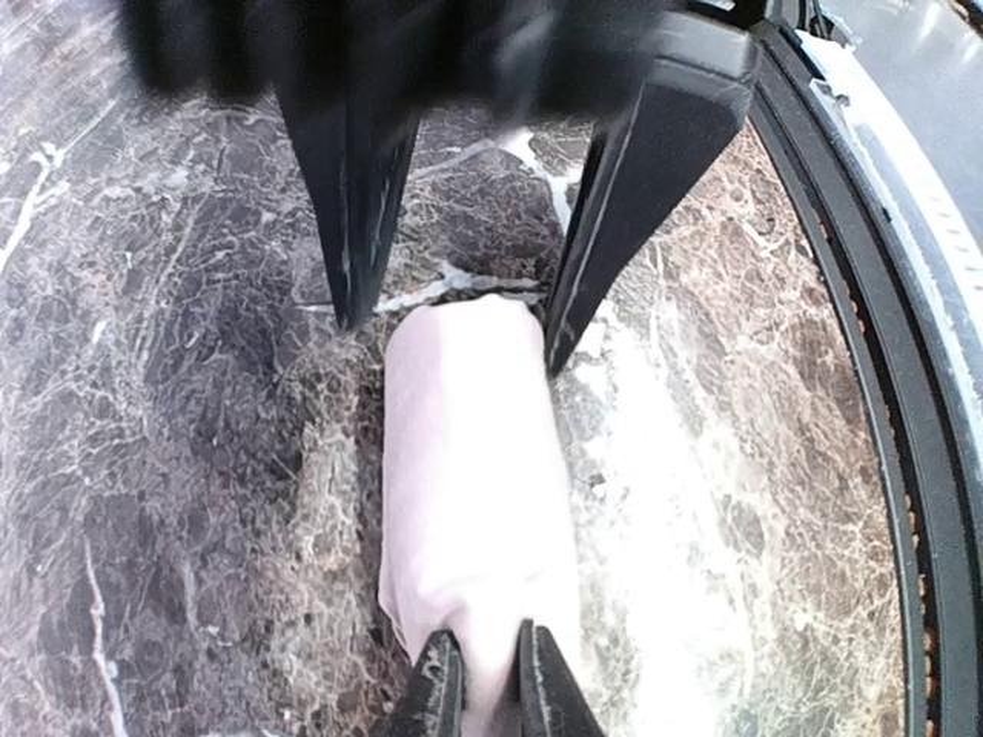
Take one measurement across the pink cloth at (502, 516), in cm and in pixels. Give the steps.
Actual size ~ 3.6 cm
Edges: (384, 516), (569, 516)
Size in pixels = 569 - 384 = 185 px
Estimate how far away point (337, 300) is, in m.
0.126
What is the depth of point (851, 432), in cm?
14.0
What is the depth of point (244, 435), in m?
0.133
